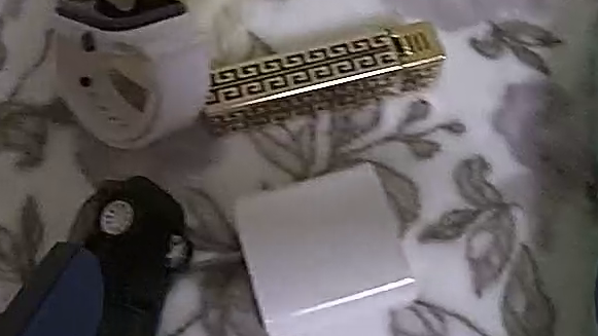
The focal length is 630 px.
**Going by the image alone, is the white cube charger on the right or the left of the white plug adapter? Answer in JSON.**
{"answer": "right"}

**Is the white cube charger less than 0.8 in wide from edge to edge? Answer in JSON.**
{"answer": false}

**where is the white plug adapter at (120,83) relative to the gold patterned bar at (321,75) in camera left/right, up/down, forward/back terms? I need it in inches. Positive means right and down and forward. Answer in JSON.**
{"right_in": -2.3, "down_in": 0.1, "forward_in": -0.8}

